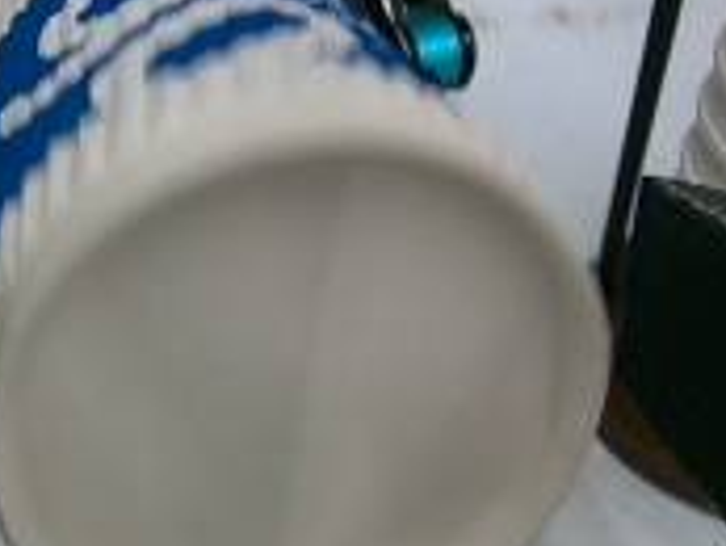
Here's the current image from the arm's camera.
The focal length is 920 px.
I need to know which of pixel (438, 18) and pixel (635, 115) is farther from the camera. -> pixel (635, 115)
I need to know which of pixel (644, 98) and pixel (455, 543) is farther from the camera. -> pixel (644, 98)
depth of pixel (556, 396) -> around 8 cm
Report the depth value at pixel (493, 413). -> around 8 cm
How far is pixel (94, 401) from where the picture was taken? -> around 7 cm
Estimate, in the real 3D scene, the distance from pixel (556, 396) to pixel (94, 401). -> around 4 cm
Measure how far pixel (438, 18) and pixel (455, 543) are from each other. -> around 11 cm
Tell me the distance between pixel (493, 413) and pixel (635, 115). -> around 18 cm
